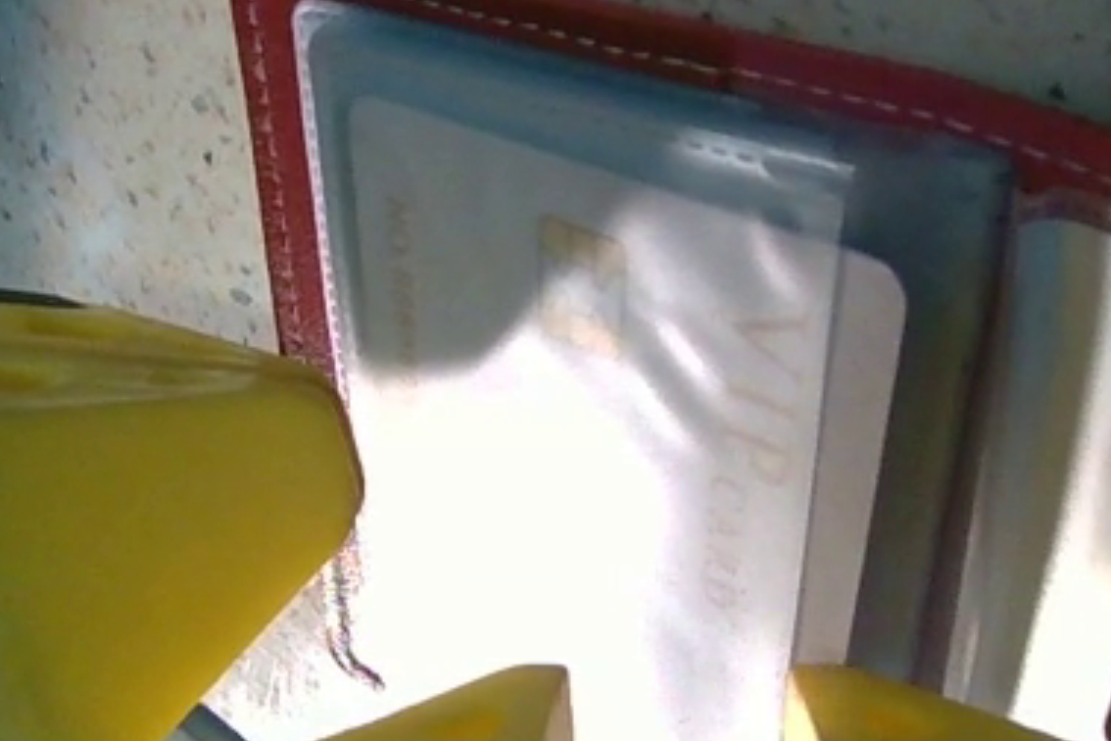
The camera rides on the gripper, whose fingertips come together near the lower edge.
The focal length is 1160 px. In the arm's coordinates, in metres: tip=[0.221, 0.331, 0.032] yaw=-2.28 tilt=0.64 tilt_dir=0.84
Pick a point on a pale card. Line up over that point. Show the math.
Pale card: at (598, 460)
Spot straight below the gripper: (746, 648)
Offset right in the image ≈ -0.016 m
Offset up in the image ≈ 0.014 m
Image right, in the arm's axes = (cos(yaw), sin(yaw)) = (cos(-2.28), sin(-2.28)) = (-0.651, -0.759)
Image up, in the arm's axes = (-sin(yaw), cos(yaw)) = (0.759, -0.651)
Move = offset right × image right + offset up × image up = -0.016 × (-0.651, -0.759) + 0.014 × (0.759, -0.651) = (0.021, 0.003) m
New position = tip + move = (0.221, 0.331) + (0.021, 0.003) = (0.242, 0.334) m
Length of the move = √(0.021² + 0.003²) = 0.021 m
Already lined up (within 0.02 m)? 0.021 ≥ 0.02, so no
